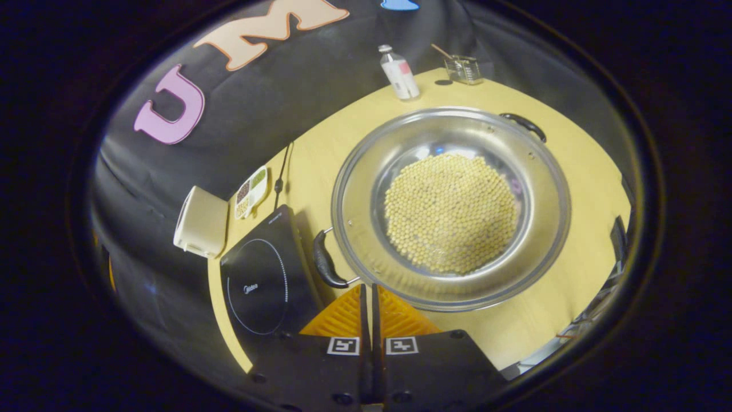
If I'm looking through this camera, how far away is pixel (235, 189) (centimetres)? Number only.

52.1

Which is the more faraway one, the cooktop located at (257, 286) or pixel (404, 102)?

pixel (404, 102)

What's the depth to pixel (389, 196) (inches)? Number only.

10.2

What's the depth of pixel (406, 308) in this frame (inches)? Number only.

4.0

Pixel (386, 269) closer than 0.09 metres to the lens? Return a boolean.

false

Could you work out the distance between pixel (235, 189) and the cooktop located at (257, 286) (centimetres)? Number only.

46.7

